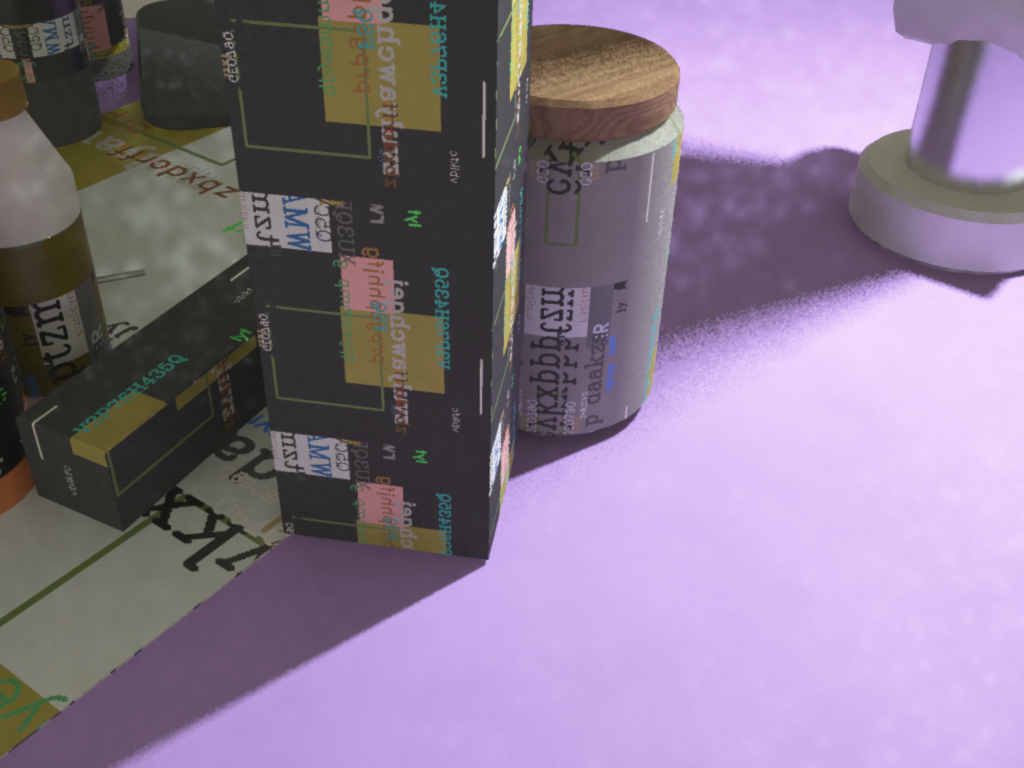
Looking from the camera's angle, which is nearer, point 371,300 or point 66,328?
point 371,300

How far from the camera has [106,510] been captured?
41.3cm

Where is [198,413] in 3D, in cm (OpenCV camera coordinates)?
(-11.9, 1.1, 43.6)

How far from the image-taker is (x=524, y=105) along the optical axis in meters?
0.365

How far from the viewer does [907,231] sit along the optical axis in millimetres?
580

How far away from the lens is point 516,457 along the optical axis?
0.457 metres

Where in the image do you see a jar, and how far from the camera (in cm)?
(595, 224), 40.4 cm

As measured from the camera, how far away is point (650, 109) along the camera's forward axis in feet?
1.283

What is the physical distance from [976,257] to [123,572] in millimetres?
426

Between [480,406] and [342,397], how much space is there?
0.151ft

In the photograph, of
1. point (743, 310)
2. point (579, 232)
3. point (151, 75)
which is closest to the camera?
point (579, 232)

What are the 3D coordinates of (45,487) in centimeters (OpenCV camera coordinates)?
(-17.3, 3.8, 42.4)

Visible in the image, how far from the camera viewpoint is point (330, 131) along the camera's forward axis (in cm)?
31.9

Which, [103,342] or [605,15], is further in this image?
[605,15]

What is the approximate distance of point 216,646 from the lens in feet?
1.235

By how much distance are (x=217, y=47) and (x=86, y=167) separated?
17.1cm

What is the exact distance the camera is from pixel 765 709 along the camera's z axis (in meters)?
0.361

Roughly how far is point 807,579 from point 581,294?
130 millimetres
